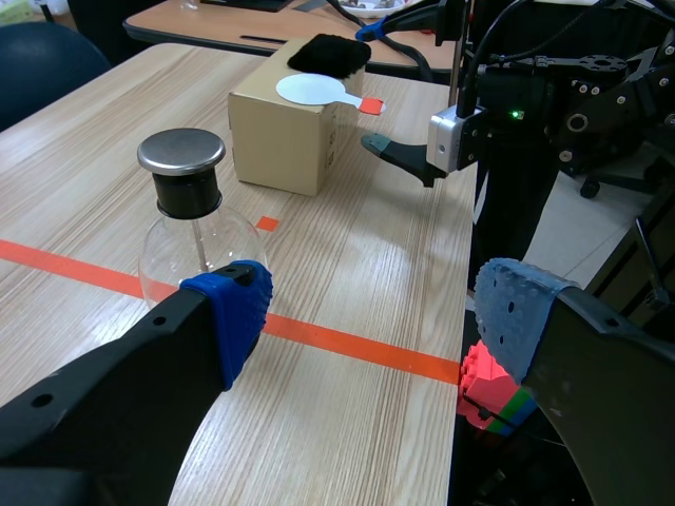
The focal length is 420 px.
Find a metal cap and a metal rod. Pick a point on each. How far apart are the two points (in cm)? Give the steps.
Metal cap: at (179, 152), depth ≈ 23.6 cm
Metal rod: at (195, 226), depth ≈ 26.2 cm
Offset in the image plane ≈ 4.0 cm
Depth offset = 26.2 - 23.6 = 2.6 cm
Total distance = sqrt(offset in the image plane^2 + depth offset^2) = sqrt(4.0^2 + 2.6^2) = 4.8 cm
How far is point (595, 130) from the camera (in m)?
0.315
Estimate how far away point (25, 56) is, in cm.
58.3
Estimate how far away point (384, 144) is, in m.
0.427
